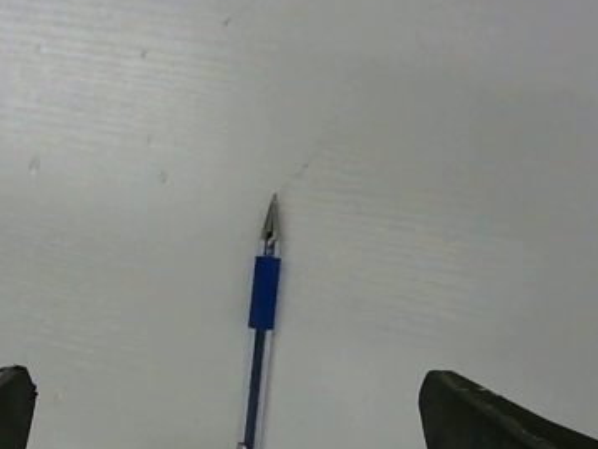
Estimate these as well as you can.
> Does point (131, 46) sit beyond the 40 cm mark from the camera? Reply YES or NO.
NO
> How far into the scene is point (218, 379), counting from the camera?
The camera sees point (218, 379) at a depth of 26.1 cm.
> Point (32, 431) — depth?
In this image, the depth of point (32, 431) is roughly 25.2 cm.
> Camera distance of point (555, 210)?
The camera is separated from point (555, 210) by 27.9 cm.
